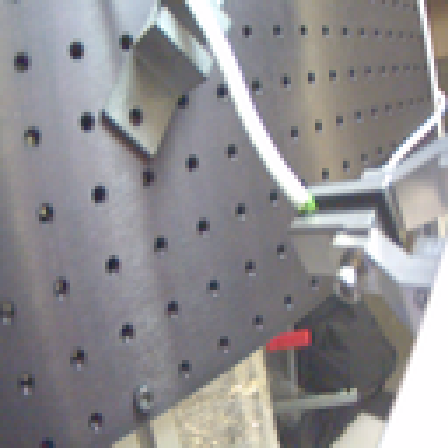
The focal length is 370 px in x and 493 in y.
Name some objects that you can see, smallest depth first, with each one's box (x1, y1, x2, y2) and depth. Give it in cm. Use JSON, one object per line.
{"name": "metal bracket", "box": [105, 4, 214, 158], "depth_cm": 15.9}
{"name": "metal bracket", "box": [273, 388, 360, 413], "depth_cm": 101.0}
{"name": "black bag", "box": [298, 298, 396, 399], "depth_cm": 102.2}

